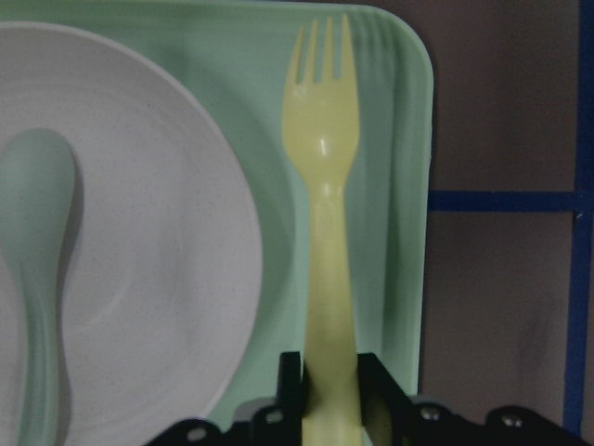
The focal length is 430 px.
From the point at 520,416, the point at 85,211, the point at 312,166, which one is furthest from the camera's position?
the point at 85,211

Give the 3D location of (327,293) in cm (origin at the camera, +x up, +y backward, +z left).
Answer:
(-2.5, -15.4, -1.0)

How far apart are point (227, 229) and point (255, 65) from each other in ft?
0.260

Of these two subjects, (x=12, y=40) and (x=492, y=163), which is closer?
(x=12, y=40)

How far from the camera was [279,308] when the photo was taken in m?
0.208

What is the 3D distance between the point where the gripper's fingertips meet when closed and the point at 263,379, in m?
0.059

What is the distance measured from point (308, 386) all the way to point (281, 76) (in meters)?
0.139

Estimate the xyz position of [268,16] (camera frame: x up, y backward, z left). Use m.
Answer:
(0.098, -0.204, 0.014)

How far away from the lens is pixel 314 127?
0.574 feet

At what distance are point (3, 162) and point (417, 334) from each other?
20.7 centimetres

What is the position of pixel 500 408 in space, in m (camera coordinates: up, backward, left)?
(-0.047, -0.110, -0.052)

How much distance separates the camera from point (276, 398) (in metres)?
0.126

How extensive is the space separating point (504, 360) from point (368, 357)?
0.321ft

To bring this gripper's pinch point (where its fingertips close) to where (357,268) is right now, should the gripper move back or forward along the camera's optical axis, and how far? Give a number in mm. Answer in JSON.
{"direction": "forward", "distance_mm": 48}

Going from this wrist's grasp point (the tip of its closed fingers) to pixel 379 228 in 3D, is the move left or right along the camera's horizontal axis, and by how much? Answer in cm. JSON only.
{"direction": "right", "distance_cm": 2.7}

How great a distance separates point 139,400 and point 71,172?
0.372ft

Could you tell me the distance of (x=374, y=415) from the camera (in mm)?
128

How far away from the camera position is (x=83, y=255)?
0.205 metres

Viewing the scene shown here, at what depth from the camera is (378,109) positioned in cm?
20.7

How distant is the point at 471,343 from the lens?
210mm

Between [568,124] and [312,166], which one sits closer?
[312,166]

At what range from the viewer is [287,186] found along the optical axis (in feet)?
0.677

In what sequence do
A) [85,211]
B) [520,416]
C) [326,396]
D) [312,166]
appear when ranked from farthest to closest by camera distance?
[85,211] → [312,166] → [326,396] → [520,416]

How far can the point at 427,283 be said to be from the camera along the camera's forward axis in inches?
8.22

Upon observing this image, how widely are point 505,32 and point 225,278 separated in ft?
0.584

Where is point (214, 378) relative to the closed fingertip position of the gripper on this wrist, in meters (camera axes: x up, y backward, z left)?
(-0.015, -0.043, 0.052)

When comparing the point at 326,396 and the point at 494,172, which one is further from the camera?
the point at 494,172
